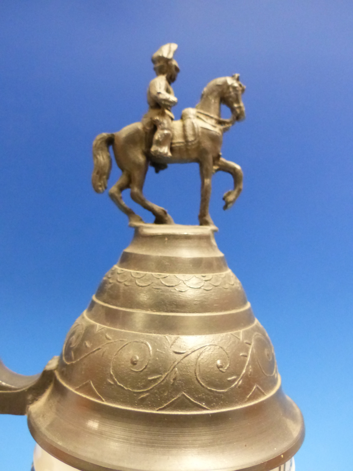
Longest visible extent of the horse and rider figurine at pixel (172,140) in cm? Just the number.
5.5

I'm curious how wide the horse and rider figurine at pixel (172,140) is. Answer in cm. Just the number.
3.9

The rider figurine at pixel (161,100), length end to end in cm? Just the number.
3.4

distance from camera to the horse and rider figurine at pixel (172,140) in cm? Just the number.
15.6

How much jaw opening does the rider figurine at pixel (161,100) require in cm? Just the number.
0.9

